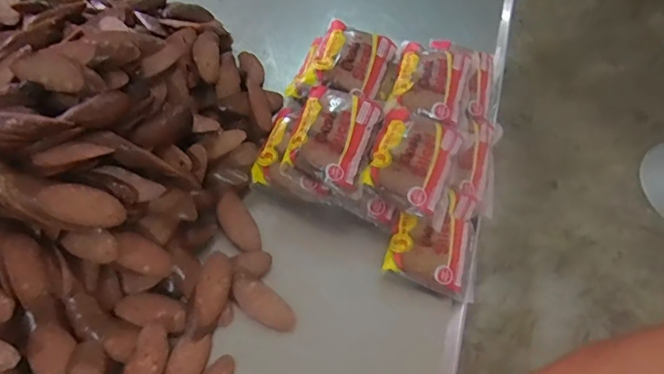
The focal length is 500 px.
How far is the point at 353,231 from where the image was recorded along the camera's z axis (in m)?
0.675

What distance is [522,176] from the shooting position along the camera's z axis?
1.692 meters

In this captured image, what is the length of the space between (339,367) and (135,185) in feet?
0.994

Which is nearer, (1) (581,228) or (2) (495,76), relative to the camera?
(2) (495,76)

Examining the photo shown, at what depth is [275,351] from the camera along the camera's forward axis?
1.874ft

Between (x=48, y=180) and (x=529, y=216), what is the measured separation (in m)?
1.451

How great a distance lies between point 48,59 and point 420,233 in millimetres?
467

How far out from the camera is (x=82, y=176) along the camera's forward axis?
0.529m

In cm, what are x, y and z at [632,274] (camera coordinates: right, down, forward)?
(93.4, 27.2, 156.7)

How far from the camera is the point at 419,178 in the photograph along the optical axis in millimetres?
611

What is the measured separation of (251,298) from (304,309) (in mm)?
63

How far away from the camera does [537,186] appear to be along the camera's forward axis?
1.685 meters

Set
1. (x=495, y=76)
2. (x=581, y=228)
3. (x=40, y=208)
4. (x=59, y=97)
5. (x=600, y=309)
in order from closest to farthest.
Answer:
(x=40, y=208) < (x=59, y=97) < (x=495, y=76) < (x=600, y=309) < (x=581, y=228)

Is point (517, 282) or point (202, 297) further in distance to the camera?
point (517, 282)

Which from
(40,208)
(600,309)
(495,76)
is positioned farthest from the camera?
(600,309)

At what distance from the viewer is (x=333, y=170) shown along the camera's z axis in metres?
0.608

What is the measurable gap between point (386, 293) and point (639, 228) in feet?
4.581

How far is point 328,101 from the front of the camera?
2.091 ft

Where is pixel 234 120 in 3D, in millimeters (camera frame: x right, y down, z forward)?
(-134, -91, 692)

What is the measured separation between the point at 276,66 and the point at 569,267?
1111 mm

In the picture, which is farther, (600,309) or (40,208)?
(600,309)

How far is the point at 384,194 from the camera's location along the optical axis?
61.3 centimetres

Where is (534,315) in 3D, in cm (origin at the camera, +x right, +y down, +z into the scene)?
(57.9, 36.8, 144.5)
